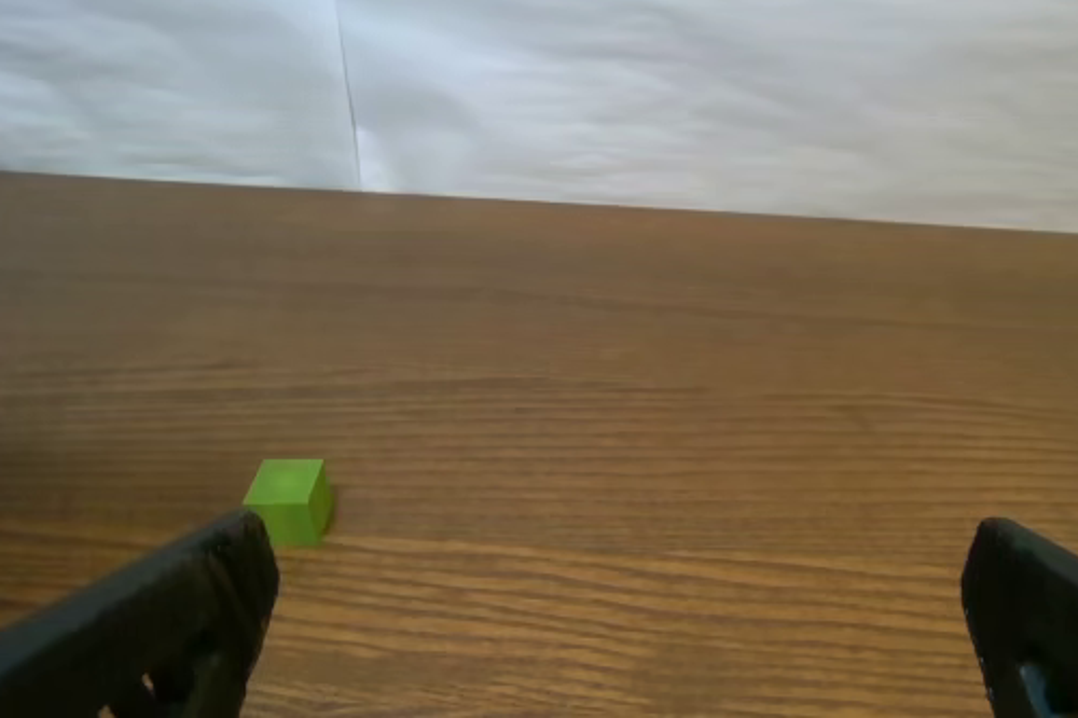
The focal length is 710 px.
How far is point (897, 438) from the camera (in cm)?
38.7
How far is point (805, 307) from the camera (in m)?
0.503
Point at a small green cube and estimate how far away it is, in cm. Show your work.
Position in the image: (289, 501)
Edge pixels: (244, 503), (333, 503)
Span in pixels = 333 - 244 = 89 px
Real span ≈ 3.6 cm
Distance from the camera = focal length · real span / span in pixels = 710 · 3.6 / 89 = 28.7 cm
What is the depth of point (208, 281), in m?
0.489
